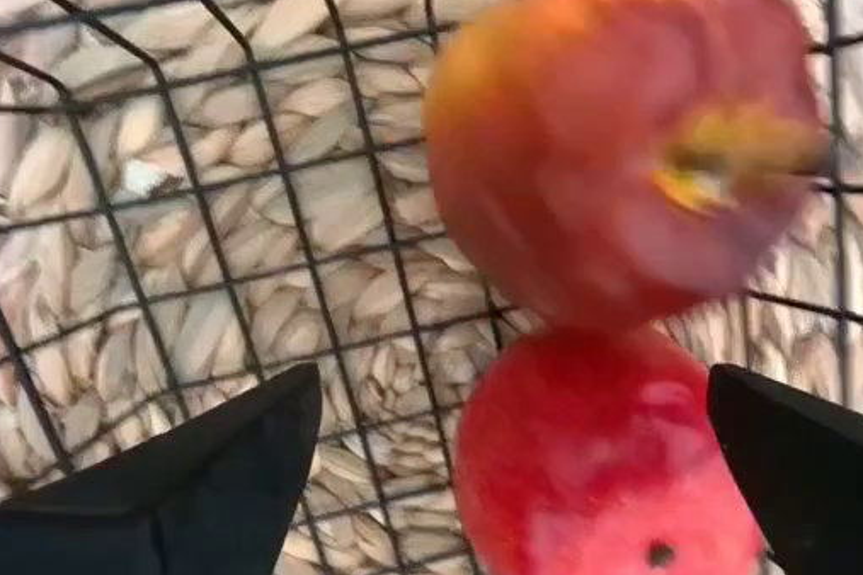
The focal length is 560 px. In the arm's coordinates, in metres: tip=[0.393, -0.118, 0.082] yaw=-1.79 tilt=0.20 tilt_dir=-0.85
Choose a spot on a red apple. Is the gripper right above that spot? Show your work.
Red apple: pixel (601, 504)
Spot straight below the gripper: (474, 301)
Error right in the picture ≈ 0.019 m
Error up in the picture ≈ -0.030 m
Picture right, in the arm's axes = (cos(yaw), sin(yaw)) = (cos(-1.79), sin(-1.79)) = (-0.217, -0.976)
Picture up, in the arm's axes = (-sin(yaw), cos(yaw)) = (0.976, -0.217)
Move = error right × picture right + error up × picture up = 0.019 × (-0.217, -0.976) + (-0.030) × (0.976, -0.217) = (-0.033, -0.012) m
Goal = tip + move = (0.393, -0.118) + (-0.033, -0.012) = (0.360, -0.130) m
Distance to move = √((-0.033)² + (-0.012)²) = 0.035 m
Lined up (within 0.02 m)? 0.035 ≥ 0.02, so no
